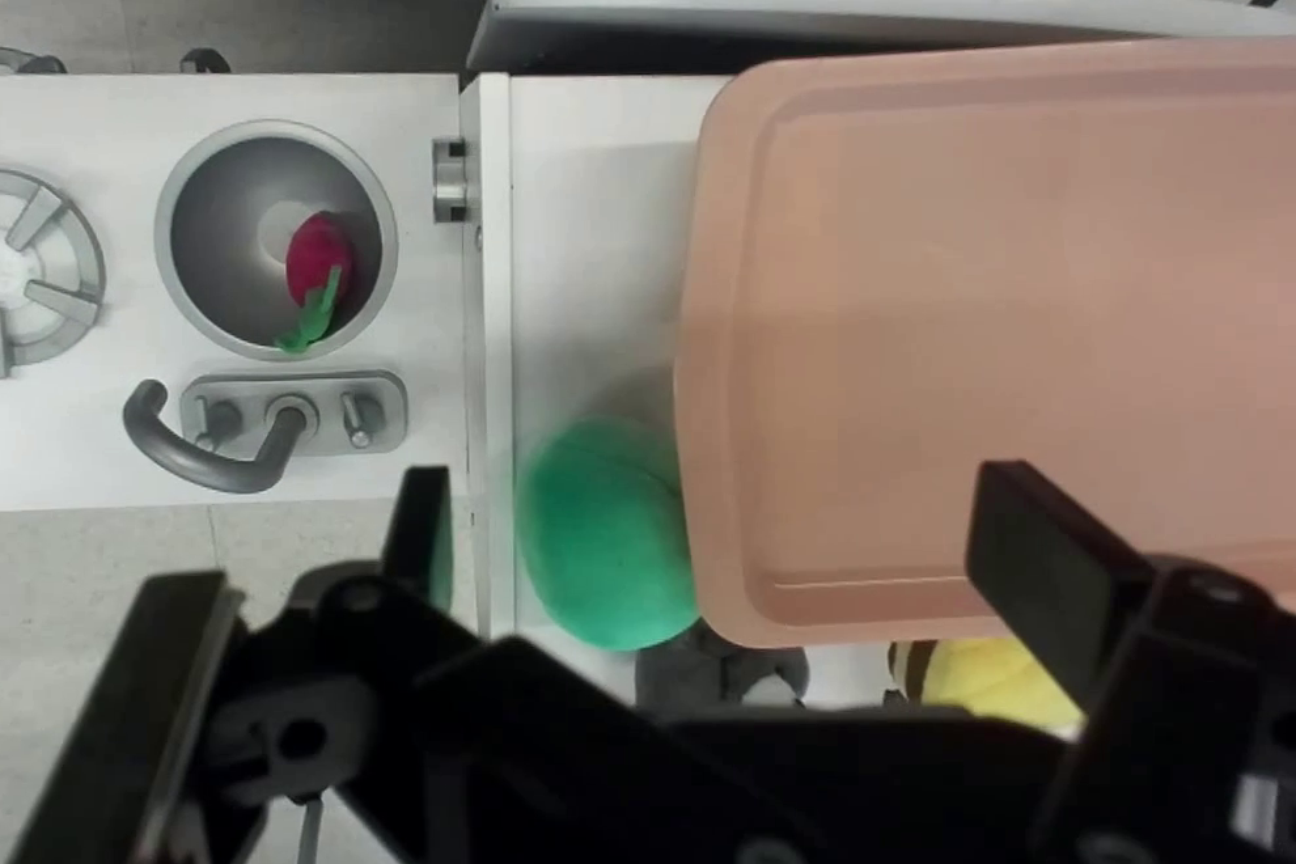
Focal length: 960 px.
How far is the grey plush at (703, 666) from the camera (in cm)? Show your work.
Physical size ≈ 5.7 cm
Edges: (636, 671), (805, 659)
Size in pixels = √((805 - 636)² + (671 - 659)²) = 169 px
Depth = focal length × physical size / size in pixels = 960 × 5.7 / 169 = 32.4 cm
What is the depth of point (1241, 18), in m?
0.248
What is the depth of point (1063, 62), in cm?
22.0
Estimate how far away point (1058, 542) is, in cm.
13.6
